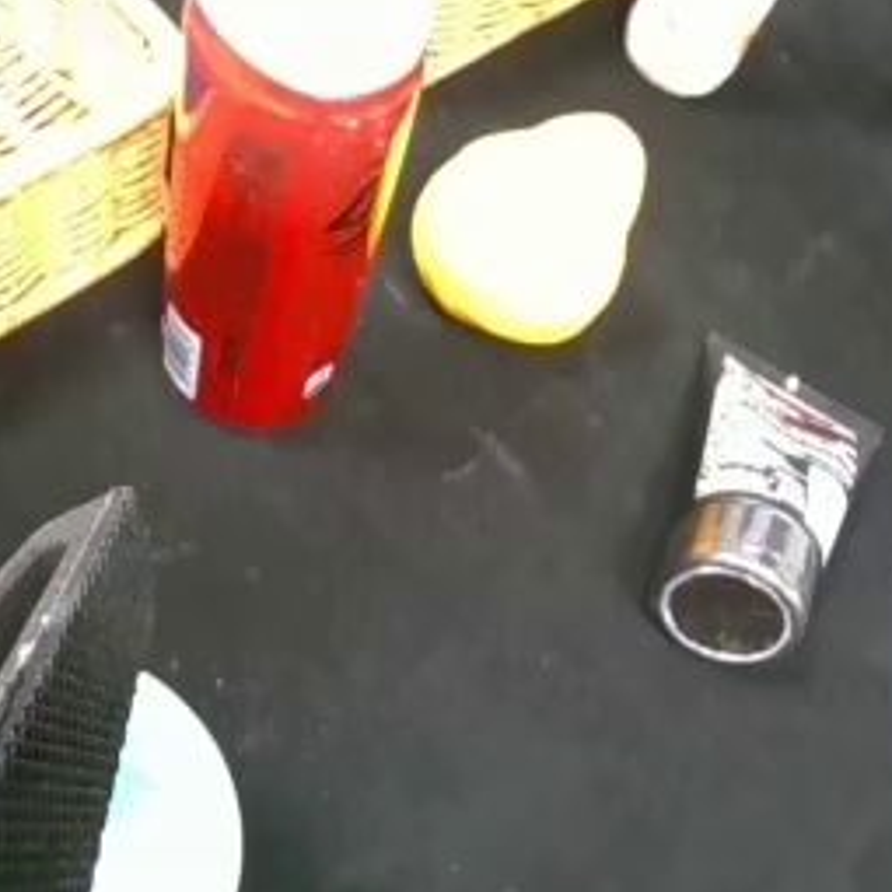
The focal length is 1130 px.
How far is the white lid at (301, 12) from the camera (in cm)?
25.3
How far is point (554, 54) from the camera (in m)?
0.479
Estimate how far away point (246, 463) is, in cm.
35.5
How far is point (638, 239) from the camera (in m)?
0.447
